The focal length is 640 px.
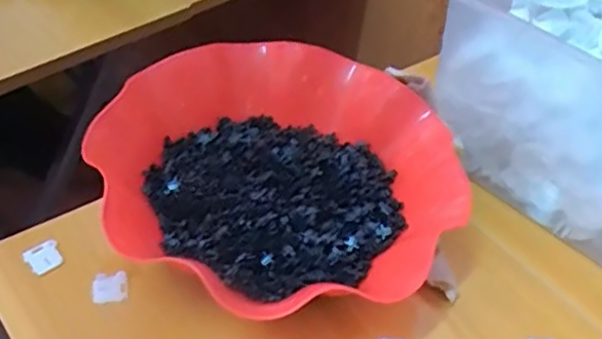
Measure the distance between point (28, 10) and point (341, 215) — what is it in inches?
14.73

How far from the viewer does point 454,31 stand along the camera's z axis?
16.90 inches

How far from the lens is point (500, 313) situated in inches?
15.80

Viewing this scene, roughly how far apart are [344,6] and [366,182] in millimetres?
422

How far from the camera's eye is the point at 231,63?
43.6 centimetres

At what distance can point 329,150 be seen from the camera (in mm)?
432

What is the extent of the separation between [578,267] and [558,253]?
16mm

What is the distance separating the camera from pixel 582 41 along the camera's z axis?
0.478 metres

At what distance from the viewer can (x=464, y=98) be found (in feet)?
1.470

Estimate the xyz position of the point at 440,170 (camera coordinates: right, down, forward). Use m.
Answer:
(0.088, 0.000, 0.403)

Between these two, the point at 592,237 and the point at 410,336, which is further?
the point at 592,237

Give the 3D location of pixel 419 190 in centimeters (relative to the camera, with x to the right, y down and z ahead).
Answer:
(7.7, 1.4, 41.2)

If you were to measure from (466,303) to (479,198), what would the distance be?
0.301 ft

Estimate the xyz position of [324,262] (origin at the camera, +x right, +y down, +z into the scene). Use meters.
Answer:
(0.014, 0.056, 0.381)

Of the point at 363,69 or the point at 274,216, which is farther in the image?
the point at 363,69

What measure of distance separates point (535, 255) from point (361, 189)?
13.0 cm

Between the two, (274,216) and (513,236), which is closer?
(274,216)

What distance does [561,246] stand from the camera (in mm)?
446

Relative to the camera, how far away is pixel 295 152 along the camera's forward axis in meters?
0.431

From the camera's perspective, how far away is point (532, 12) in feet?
1.551

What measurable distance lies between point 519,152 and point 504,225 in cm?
5.5
